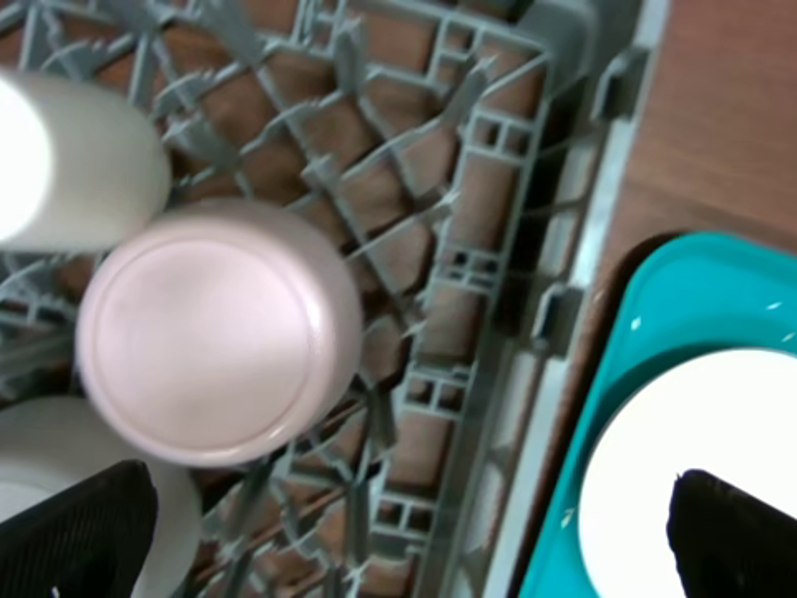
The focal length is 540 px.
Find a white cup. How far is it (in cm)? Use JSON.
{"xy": [27, 166], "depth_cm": 16.6}
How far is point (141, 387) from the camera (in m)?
0.20
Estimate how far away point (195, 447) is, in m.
0.21
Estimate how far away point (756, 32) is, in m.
0.31
